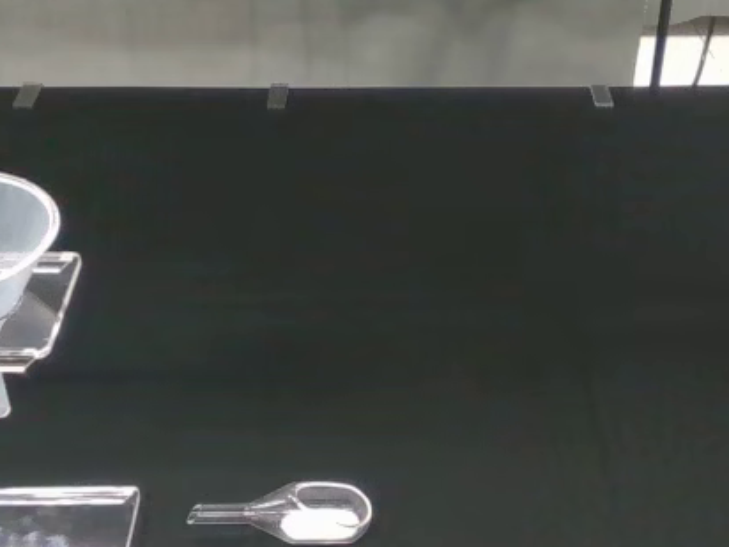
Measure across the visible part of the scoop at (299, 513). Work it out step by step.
Actual size ≈ 10.8 cm
Edge pixels: (190, 513), (372, 513)
Size in the image = 372 - 190 = 182 px
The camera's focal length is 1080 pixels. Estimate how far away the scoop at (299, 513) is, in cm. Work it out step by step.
Distance from the camera = focal length × actual size / size in the image = 1080 × 10.8 / 182 = 64.1 cm
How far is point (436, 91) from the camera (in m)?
1.06
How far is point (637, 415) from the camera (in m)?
0.72
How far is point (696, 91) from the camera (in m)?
1.08
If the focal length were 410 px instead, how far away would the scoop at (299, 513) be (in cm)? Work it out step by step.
Distance from the camera = focal length × actual size / size in the image = 410 × 10.8 / 182 = 24.3 cm
